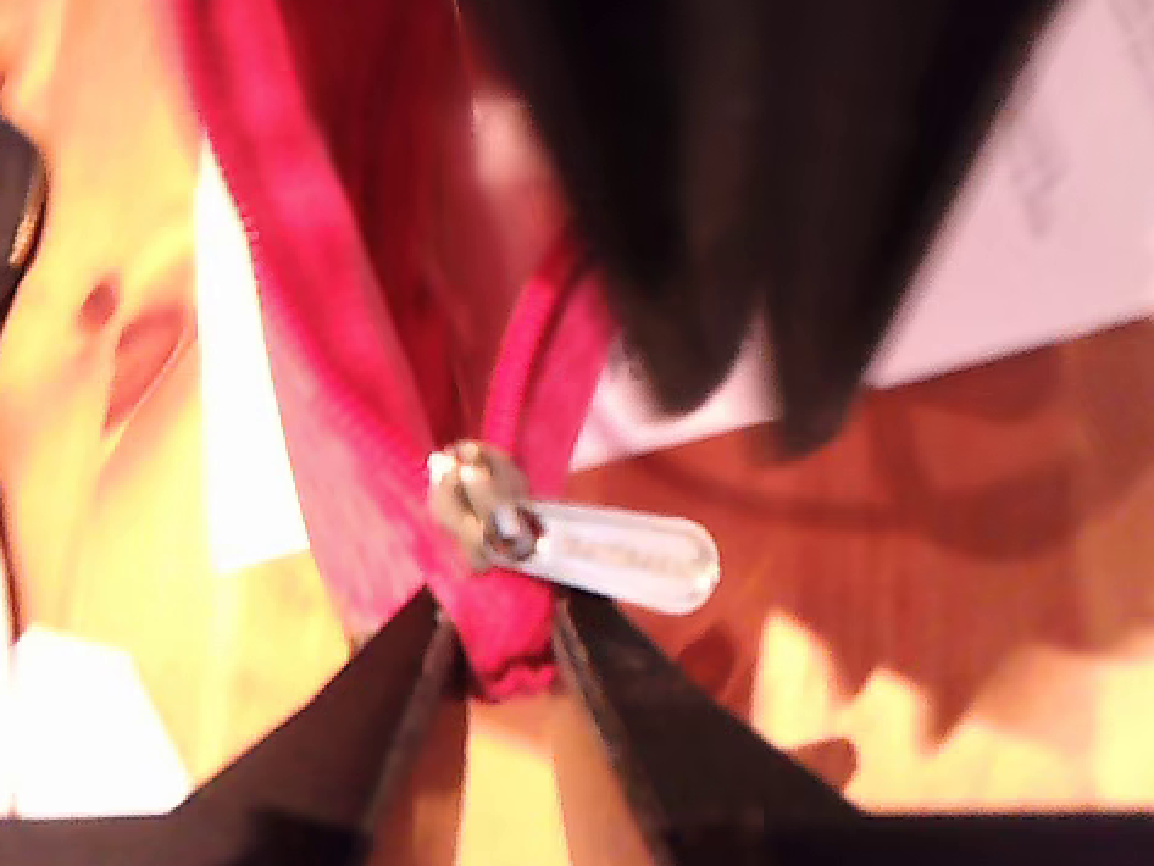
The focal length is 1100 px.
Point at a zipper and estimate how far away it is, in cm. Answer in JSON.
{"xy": [655, 562], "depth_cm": 11.7}
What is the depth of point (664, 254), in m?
0.107
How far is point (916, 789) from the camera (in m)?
0.191
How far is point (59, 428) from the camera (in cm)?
31.1
